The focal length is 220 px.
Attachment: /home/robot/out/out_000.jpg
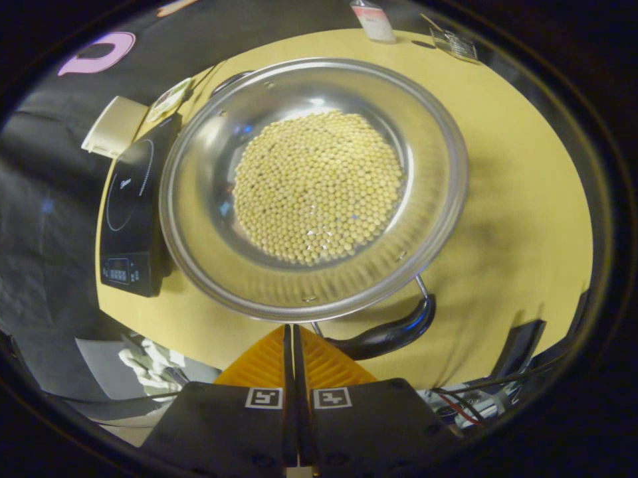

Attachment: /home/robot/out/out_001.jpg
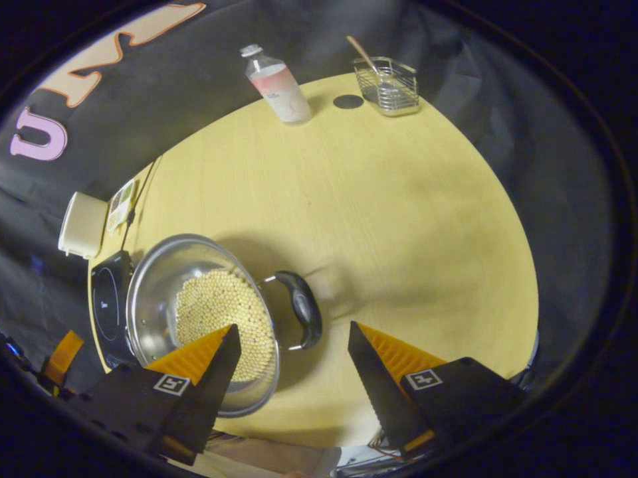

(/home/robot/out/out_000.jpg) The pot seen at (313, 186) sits 213 mm from the camera.
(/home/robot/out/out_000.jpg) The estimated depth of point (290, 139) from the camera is 226 mm.
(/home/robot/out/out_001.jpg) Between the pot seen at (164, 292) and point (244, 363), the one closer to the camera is point (244, 363).
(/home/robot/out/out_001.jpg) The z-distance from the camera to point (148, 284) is 243 mm.
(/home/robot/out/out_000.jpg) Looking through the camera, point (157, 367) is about 575 mm away.
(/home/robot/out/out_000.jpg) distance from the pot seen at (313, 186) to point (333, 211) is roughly 37 mm
